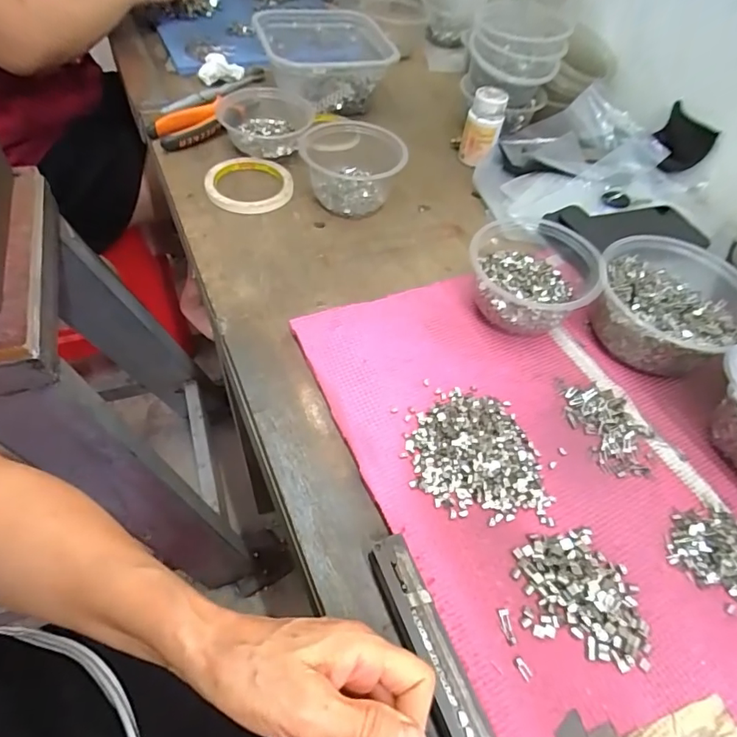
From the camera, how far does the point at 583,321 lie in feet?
1.530

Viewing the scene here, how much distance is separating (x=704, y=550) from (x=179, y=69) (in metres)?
0.837

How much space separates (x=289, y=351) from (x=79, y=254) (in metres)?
0.453

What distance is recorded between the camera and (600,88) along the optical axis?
65.9 centimetres

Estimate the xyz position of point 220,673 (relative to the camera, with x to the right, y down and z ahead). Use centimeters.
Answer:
(-7.0, 14.4, 23.1)

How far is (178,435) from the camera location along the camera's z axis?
1.117 metres

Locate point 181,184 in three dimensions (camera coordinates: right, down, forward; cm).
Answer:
(-21.1, -20.8, 55.0)

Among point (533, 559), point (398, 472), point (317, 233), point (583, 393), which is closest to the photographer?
point (533, 559)

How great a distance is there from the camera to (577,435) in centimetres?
39.4

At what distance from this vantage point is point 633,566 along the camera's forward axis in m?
0.334

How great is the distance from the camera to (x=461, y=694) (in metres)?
0.266

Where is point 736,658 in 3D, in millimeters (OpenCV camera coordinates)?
(230, 182, 306)

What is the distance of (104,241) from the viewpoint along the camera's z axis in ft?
2.839

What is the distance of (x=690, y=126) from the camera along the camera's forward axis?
62.8 centimetres

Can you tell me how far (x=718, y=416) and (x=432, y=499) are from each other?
0.240 meters

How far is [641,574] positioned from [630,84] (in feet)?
2.081

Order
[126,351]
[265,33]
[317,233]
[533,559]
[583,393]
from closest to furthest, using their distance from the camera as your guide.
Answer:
1. [533,559]
2. [583,393]
3. [317,233]
4. [265,33]
5. [126,351]

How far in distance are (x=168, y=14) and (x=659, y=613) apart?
3.277ft

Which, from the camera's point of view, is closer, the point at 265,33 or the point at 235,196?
the point at 235,196

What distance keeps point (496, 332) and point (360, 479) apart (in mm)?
192

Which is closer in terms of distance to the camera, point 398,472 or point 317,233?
point 398,472

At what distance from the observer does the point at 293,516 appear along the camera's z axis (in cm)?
34.5

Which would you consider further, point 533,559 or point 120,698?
point 120,698
